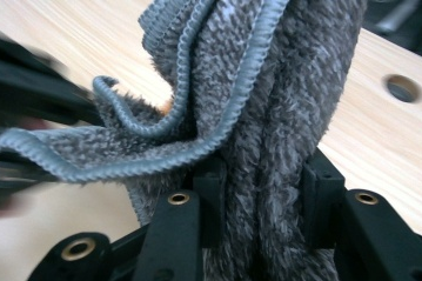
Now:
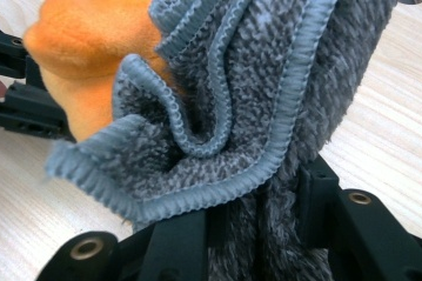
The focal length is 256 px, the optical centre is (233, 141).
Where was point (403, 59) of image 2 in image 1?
[406, 148]
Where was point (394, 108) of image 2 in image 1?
[400, 189]
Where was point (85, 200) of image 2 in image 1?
hidden
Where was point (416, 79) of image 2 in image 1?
[417, 165]
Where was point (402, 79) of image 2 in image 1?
[406, 164]
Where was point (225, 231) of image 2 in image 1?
on the gripper
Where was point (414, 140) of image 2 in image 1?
[418, 217]
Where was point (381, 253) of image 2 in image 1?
on the gripper
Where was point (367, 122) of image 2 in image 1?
hidden
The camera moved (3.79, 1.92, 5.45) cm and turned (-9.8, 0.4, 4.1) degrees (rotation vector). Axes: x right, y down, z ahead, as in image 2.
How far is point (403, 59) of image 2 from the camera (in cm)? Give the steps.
In image 1: (406, 148)
Lens distortion: small
Corrected for the turn = (406, 148) rotated by (9.8, -0.4, -4.1) degrees = (404, 92)
Shift in y = 92 − 59 = 33 px
Pixels from centre = 92 − 141 = -49 px
Depth = (focal length × move down − pixels from centre × move ahead) / shift = (256 × 1.92 − (-49) × 5.45) / 33 = (491.52 − (-267.05)) / 33 = 758.57 / 33 = 23.0 cm
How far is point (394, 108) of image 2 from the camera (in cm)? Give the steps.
In image 1: (400, 189)
Lens distortion: small
Corrected for the turn = (400, 189) rotated by (9.8, -0.4, -4.1) degrees = (397, 133)
Shift in y = 133 − 108 = 25 px
Pixels from centre = 133 − 141 = -8 px
Depth = (focal length × move down − pixels from centre × move ahead) / shift = (256 × 1.92 − (-8) × 5.45) / 25 = (491.52 − (-43.6)) / 25 = 535.12 / 25 = 21.4 cm
